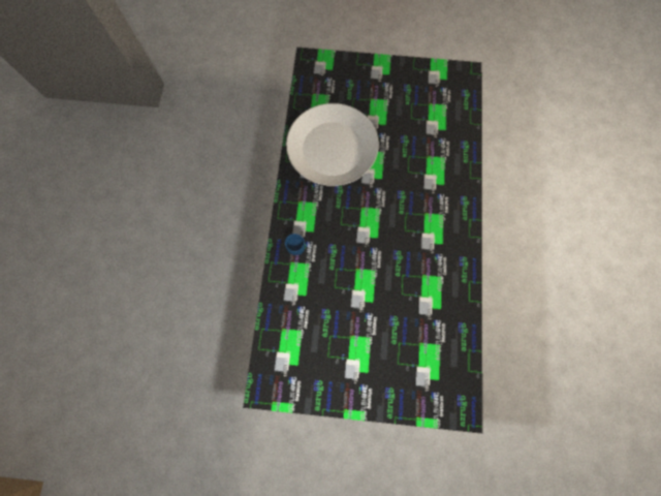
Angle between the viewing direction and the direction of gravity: 16 degrees
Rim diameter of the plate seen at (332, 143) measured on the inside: 10.7in
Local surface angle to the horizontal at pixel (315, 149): 0 degrees
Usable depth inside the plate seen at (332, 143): 1.2in
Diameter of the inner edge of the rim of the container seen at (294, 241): 1.9in
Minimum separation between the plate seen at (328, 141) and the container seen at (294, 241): 6.4in
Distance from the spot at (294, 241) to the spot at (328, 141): 13.2in
